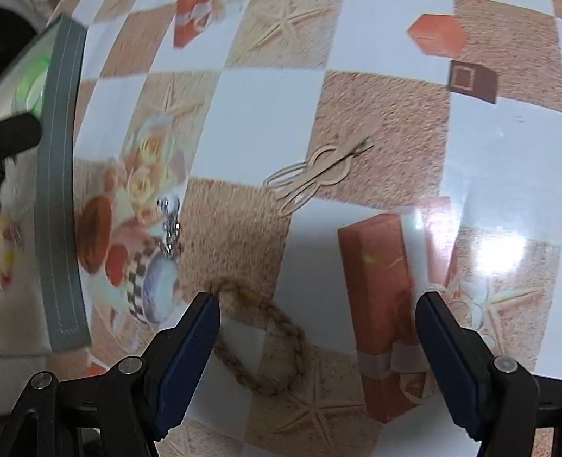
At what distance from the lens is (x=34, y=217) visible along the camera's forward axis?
18.0 centimetres

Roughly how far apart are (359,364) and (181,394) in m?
0.09

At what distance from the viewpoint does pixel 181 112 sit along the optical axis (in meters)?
0.19

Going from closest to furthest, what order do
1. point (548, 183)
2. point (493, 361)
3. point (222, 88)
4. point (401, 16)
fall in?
point (493, 361)
point (548, 183)
point (401, 16)
point (222, 88)

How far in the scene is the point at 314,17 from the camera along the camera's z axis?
0.16 m

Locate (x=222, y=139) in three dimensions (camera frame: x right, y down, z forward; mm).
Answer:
(-32, -47, 175)

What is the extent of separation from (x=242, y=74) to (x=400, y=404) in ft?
0.62

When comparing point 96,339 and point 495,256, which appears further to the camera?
point 96,339

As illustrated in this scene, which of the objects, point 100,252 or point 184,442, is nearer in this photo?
point 184,442

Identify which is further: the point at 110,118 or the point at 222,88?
the point at 110,118

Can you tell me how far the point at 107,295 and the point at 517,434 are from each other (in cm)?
21.9

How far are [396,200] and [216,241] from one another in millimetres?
90

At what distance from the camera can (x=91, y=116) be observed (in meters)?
0.22

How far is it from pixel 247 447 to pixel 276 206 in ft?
0.42

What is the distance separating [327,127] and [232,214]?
6.4 cm

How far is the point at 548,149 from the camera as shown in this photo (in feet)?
0.38

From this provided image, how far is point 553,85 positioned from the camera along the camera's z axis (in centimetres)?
11.4

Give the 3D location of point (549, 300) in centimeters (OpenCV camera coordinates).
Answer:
(11.8, 3.4, 11.0)

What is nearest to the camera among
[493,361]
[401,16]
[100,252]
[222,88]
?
[493,361]

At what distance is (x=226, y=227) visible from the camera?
16.8cm

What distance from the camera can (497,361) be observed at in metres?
0.07

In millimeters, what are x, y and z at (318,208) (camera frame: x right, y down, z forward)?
(17, -9, 152)

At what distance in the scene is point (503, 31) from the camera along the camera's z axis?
12.5cm
